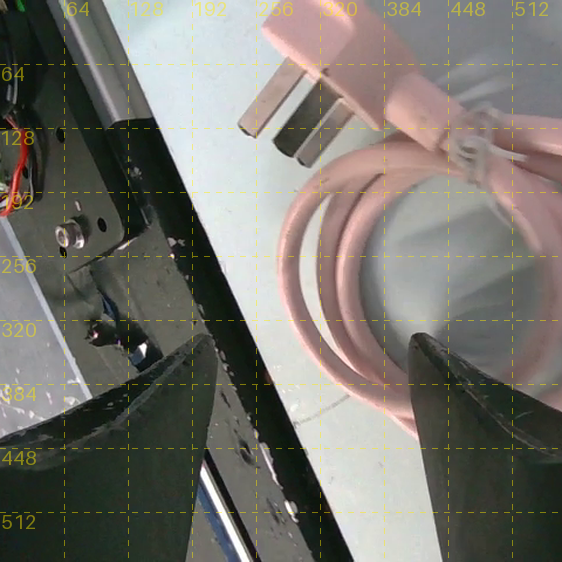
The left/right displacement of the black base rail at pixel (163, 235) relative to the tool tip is 5.9 centimeters to the left.
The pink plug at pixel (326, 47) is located 8.1 centimeters from the end effector's fingertips.
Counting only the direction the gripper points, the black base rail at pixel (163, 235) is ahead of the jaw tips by 6.2 centimeters.
